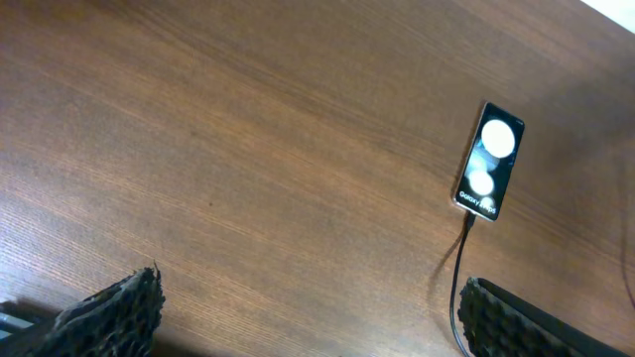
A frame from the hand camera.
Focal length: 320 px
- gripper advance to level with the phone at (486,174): 34 centimetres
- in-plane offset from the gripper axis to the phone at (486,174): right 24 centimetres and down 12 centimetres
